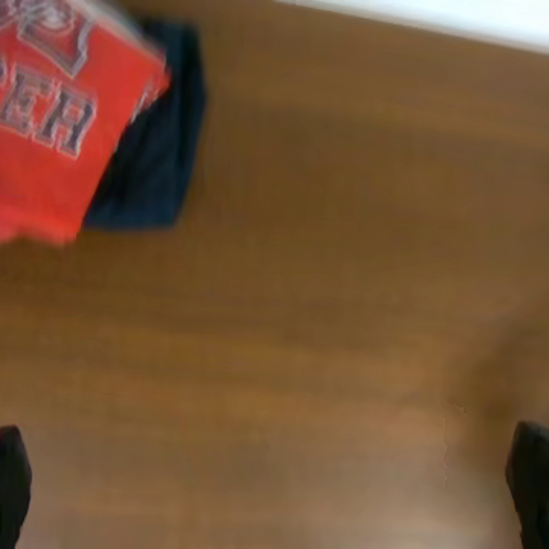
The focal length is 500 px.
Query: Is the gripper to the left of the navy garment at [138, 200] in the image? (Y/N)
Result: N
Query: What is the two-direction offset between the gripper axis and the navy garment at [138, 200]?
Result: 0.135 m left, 0.077 m down
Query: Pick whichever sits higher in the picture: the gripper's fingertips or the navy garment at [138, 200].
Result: the navy garment at [138, 200]
